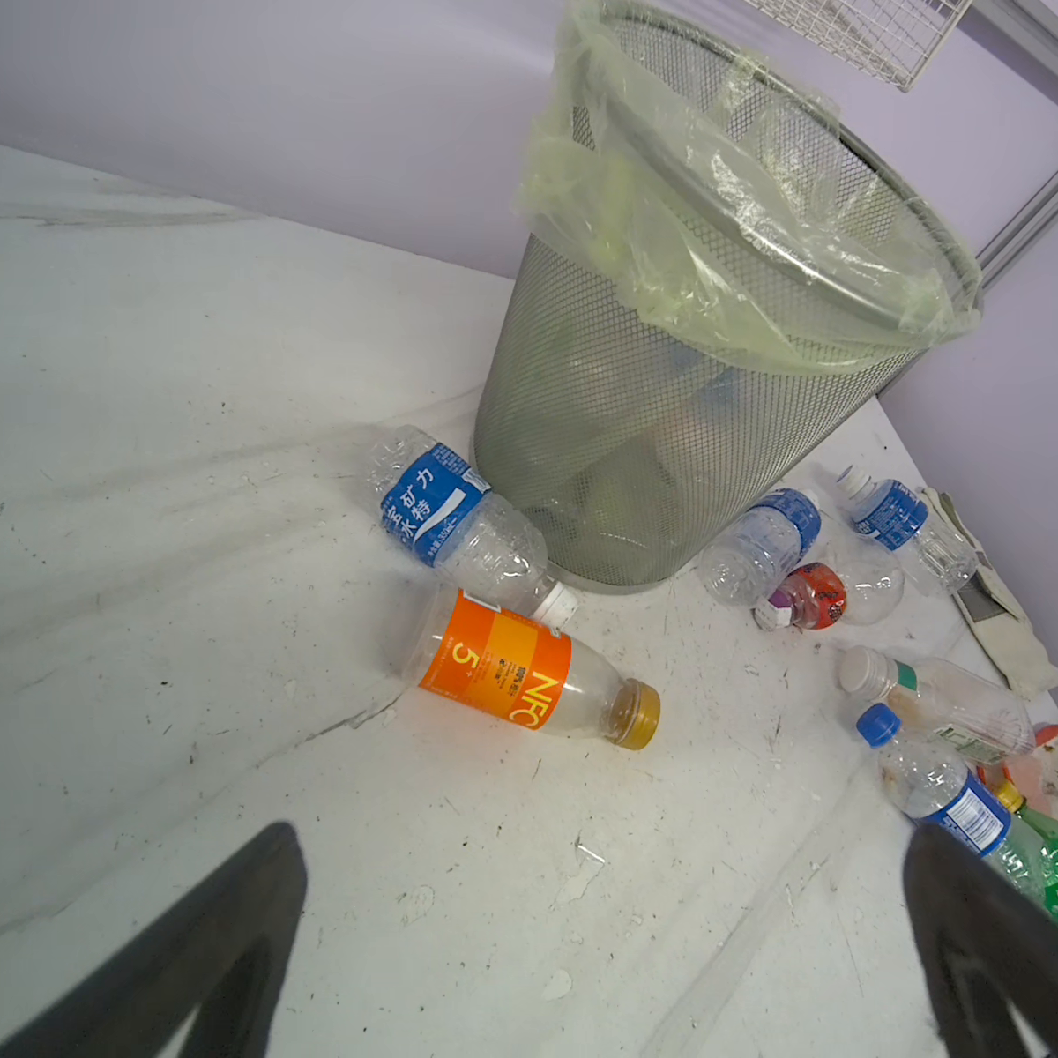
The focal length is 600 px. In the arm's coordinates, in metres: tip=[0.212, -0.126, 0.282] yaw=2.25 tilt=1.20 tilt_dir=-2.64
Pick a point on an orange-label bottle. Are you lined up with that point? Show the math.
Orange-label bottle: pixel (504, 659)
Spot straight below the gripper: (359, 993)
Offset right in the image ≈ 0.035 m
Offset up in the image ≈ 0.139 m
Image right, in the arm's axes = (cos(yaw), sin(yaw)) = (cos(2.25), sin(2.25)) = (-0.628, 0.778)
Image up, in the arm's axes = (-sin(yaw), cos(yaw)) = (-0.778, -0.628)
Move = offset right × image right + offset up × image up = 0.035 × (-0.628, 0.778) + 0.139 × (-0.778, -0.628) = (-0.130, -0.060) m
Target = tip + move = (0.212, -0.126) + (-0.130, -0.060) = (0.082, -0.186) m
Length of the move = √((-0.130)² + (-0.060)²) = 0.143 m
Lined up (within 0.02 m)? 0.143 ≥ 0.02, so no
